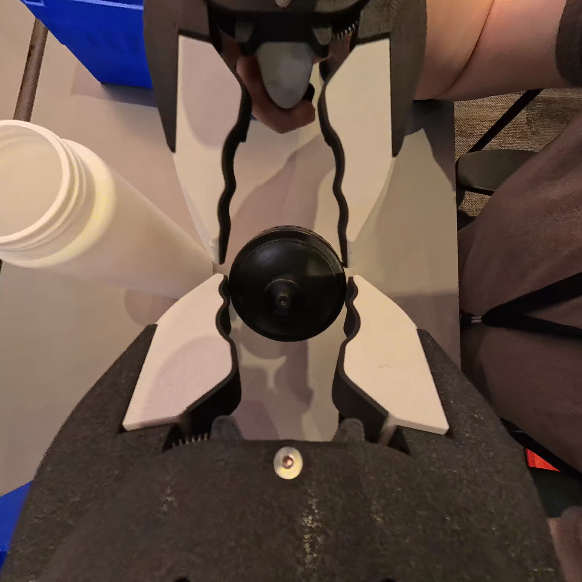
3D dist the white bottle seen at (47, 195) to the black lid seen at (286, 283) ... 14.8 cm
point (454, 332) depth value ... 30.8 cm
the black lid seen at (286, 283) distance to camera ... 12.1 cm
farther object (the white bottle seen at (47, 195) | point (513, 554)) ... The white bottle seen at (47, 195)
